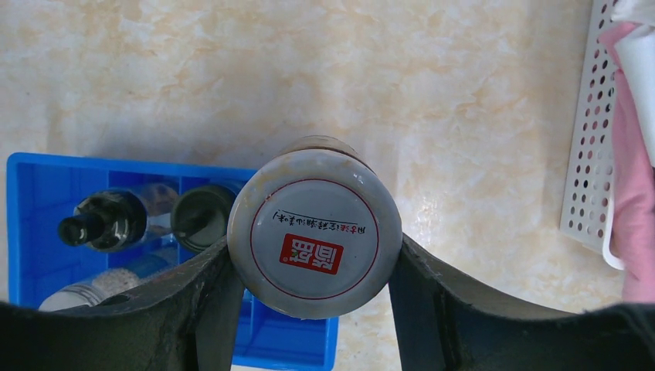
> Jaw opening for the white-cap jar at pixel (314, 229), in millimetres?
61 millimetres.
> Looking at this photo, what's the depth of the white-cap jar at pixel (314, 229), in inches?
4.5 inches.
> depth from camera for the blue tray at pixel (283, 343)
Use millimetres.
362 millimetres.
